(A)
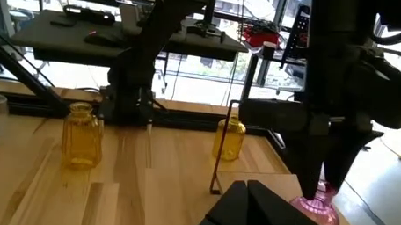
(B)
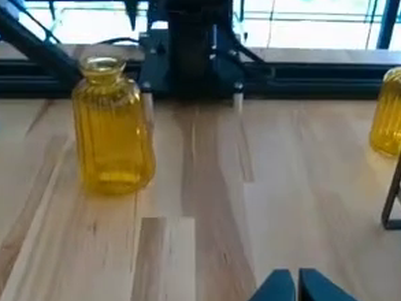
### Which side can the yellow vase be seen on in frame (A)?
left

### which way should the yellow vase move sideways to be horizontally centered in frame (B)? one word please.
right

